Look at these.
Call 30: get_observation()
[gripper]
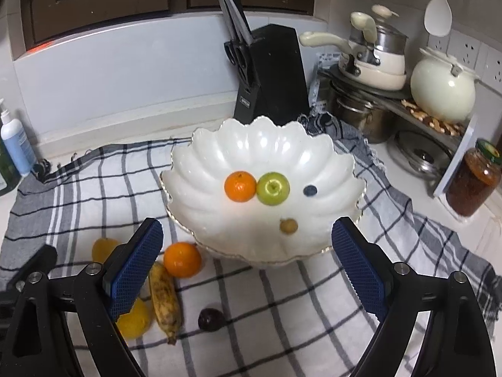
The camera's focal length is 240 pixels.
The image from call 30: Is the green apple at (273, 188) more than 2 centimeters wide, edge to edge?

Yep

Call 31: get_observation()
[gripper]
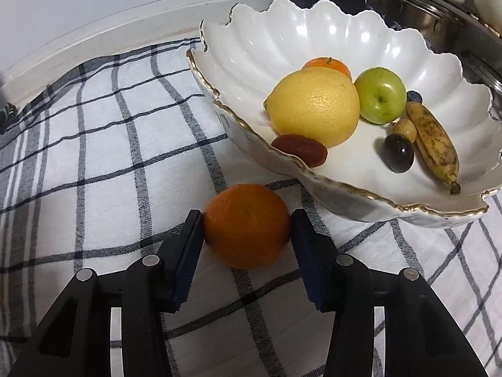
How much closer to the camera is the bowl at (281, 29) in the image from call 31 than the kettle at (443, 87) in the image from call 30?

7.7 centimeters

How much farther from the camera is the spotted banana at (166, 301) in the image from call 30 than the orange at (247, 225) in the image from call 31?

10.3 centimeters

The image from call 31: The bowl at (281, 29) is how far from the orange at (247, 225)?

22.6 centimeters

